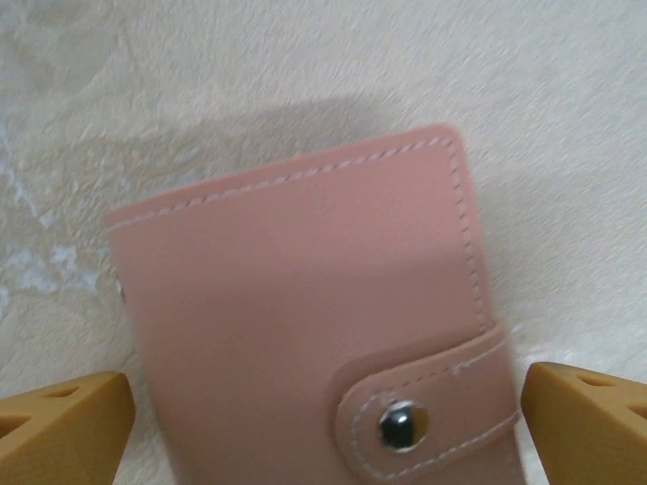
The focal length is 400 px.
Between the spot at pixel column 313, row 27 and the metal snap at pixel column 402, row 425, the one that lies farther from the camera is the spot at pixel column 313, row 27.
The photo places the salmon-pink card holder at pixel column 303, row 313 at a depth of 7.2 centimetres.
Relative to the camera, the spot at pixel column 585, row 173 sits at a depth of 10.1 centimetres.
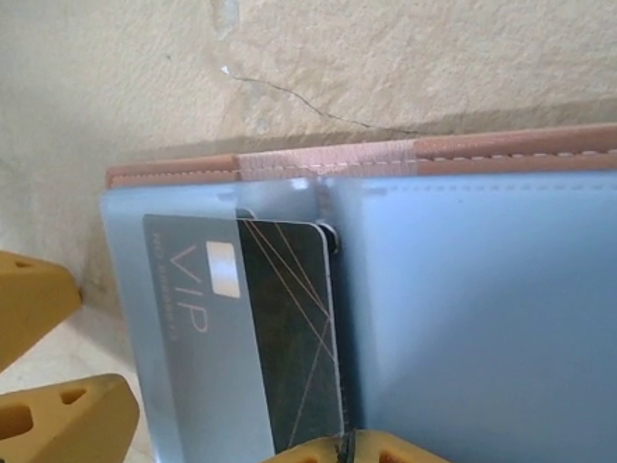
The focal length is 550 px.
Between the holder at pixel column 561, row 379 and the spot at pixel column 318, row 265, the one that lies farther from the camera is the spot at pixel column 318, row 265.
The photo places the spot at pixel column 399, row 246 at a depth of 8.5 centimetres.
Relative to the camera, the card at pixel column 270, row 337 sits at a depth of 10.8 centimetres.
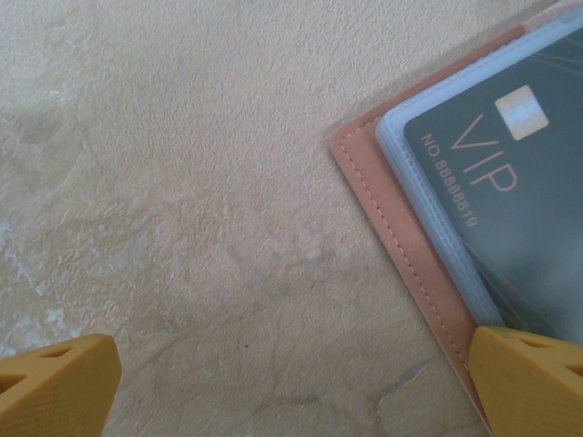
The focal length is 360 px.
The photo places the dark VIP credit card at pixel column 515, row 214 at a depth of 8.9 centimetres.
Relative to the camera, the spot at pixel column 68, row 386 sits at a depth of 7.5 centimetres.
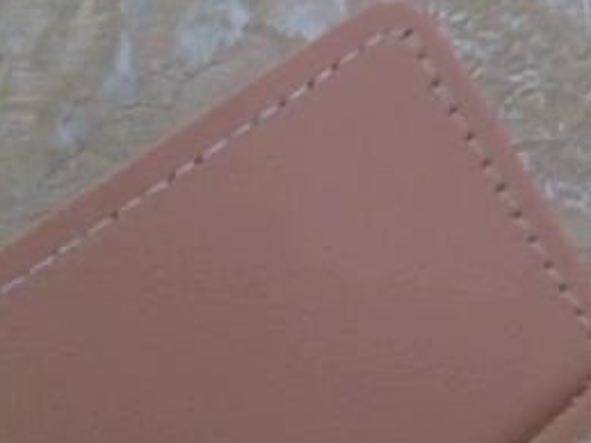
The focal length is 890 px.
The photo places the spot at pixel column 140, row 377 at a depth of 8.1 centimetres.
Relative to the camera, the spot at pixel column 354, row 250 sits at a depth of 8.4 centimetres.
